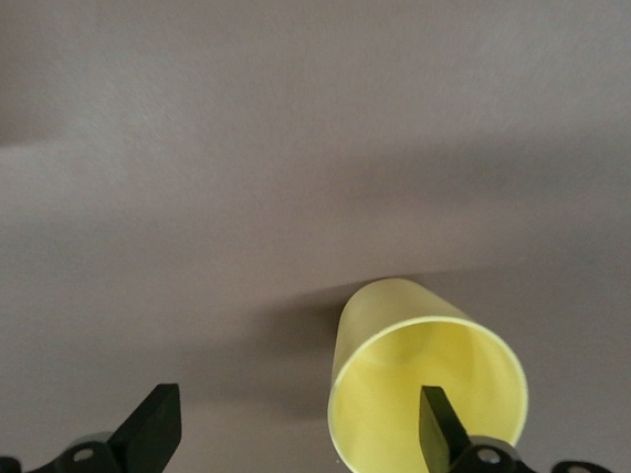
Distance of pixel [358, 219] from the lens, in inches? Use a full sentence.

The distance from the camera to pixel [358, 219] comes out to 8.8 inches.

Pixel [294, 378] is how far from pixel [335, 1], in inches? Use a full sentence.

Measured in 3D, the distance from pixel [335, 1] to pixel [294, 378] is 7.7 inches.

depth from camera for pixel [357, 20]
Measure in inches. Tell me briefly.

From the lens, pixel [357, 20] is about 8.1 inches away.

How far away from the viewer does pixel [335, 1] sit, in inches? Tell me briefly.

The z-distance from the camera to pixel [335, 1] is 8.0 inches.

